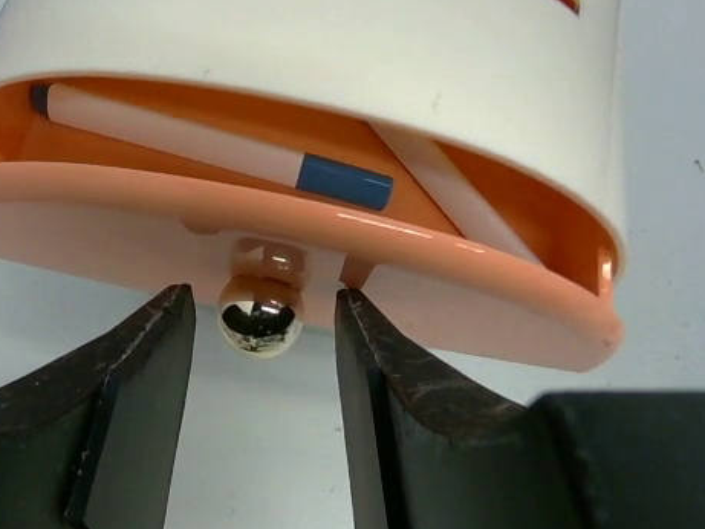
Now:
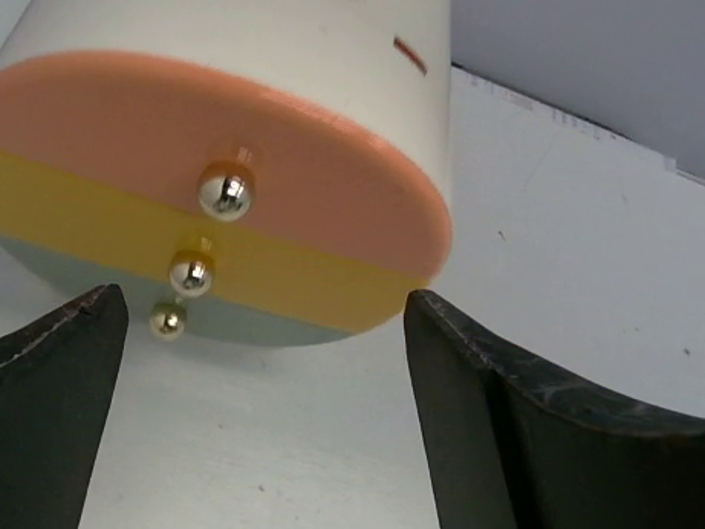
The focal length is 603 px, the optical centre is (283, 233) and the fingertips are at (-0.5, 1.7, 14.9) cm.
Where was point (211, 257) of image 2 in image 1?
[292, 284]
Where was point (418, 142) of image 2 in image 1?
[562, 143]
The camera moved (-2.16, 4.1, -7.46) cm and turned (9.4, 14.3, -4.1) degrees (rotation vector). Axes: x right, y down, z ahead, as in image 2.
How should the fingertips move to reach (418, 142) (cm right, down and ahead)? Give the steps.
Same point in image 1: (562, 143)
Lens distortion: small
With the camera's turn undone = (562, 143) rotated by (-9.4, -14.3, 4.1) degrees = (395, 259)
Parallax in y = 259 - 142 = 117 px
Pixels from centre = 259 - 233 = 26 px
Depth = (focal length * move down - pixels from centre * move ahead) / parallax = (603 * 4.1 - 26 * (-7.46)) / 117 = (2472.3 - (-193.96)) / 117 = 2666.26 / 117 = 22.8 cm
Right of the camera = (x - centre x) * depth / focal length = (418 - 283) * 22.8 / 603 = 5.1 cm
Down from the camera = (y - centre y) * depth / focal length = (142 - 233) * 22.8 / 603 = -3.4 cm
From the fingertips = (right, down, depth) - fingertips = (5.1, -3.4, 22.8) - (-0.5, 1.7, 14.9) = (5.6, -5.1, 7.9) cm
Between the fingers? no
